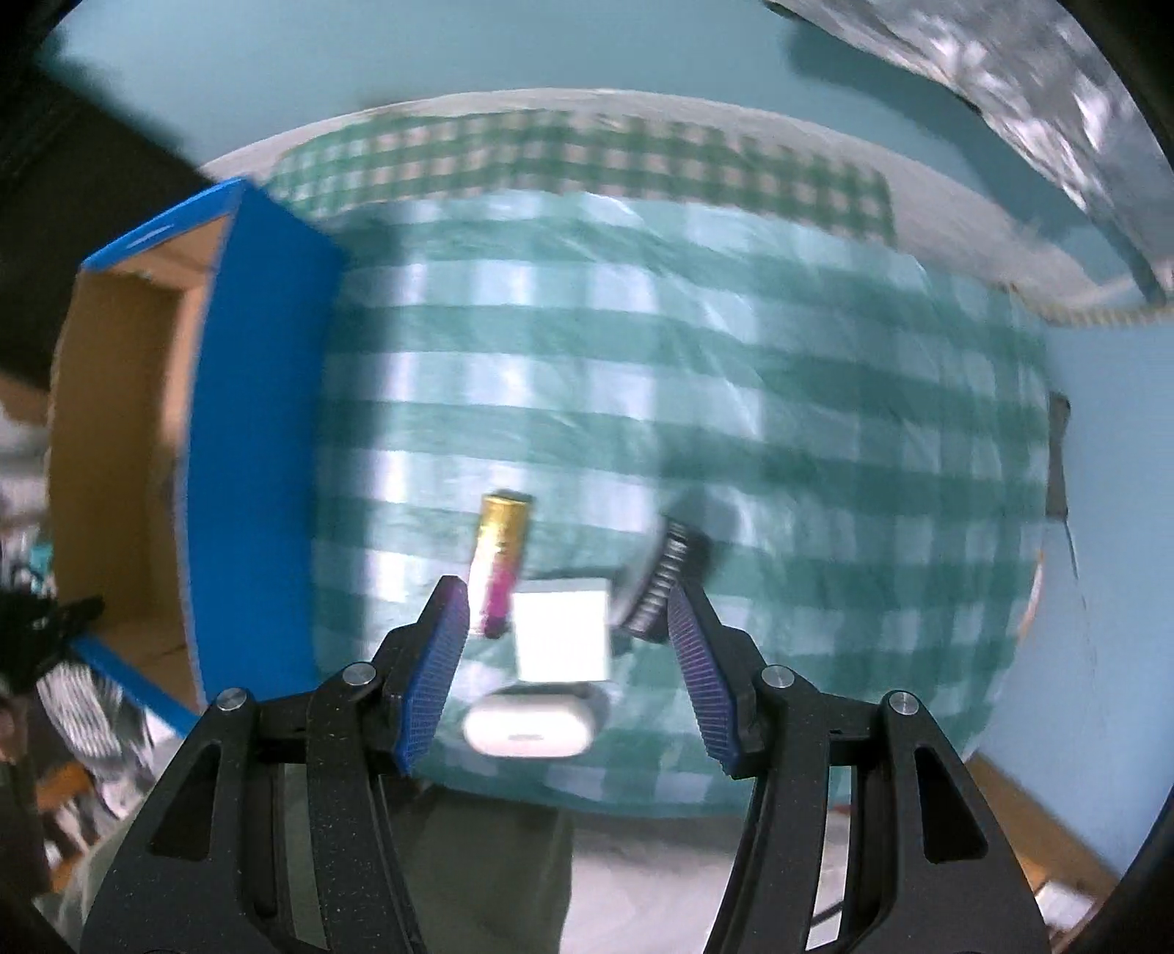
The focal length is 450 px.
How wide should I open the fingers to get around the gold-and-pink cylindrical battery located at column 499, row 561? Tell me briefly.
About 2.7 centimetres.

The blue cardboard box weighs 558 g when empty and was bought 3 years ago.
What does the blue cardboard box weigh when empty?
558 g

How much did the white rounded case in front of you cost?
I can't tell its price from the photo.

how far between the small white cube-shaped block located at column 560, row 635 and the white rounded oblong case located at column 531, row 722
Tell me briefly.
Roughly 5.7 centimetres in a straight line.

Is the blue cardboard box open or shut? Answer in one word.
Open

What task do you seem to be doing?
Picking up small objects from a table

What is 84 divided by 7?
It's 12

